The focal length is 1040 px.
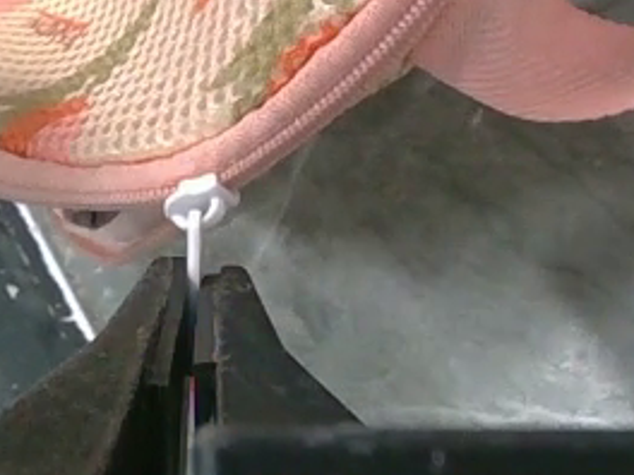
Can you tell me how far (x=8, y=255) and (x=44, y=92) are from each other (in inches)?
5.19

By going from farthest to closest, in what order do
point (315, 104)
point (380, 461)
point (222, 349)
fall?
1. point (315, 104)
2. point (222, 349)
3. point (380, 461)

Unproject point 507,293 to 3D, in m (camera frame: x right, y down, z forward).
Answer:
(0.033, 0.009, 0.185)

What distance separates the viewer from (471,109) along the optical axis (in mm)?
192

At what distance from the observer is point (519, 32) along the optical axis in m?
0.136

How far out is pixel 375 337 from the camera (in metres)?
0.204

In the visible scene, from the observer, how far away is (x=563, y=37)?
0.139m

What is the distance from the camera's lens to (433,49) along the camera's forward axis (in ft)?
0.443

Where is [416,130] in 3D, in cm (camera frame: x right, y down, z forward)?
(1.9, -2.1, 20.0)

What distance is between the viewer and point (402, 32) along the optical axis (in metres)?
0.132

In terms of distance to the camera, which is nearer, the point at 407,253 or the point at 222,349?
the point at 222,349

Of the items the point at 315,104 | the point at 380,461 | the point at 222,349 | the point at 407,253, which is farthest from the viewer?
the point at 407,253

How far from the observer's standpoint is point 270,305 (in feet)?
0.734

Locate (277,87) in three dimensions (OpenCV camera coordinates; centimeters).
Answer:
(-0.6, -2.0, 14.0)

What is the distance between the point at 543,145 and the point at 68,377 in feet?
0.358

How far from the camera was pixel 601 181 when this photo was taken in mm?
174

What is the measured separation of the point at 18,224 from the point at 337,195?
0.391 feet

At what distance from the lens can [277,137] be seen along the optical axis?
0.465ft

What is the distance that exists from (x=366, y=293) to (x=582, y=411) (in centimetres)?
4.9

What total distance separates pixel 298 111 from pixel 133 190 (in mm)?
29

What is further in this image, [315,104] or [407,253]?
[407,253]
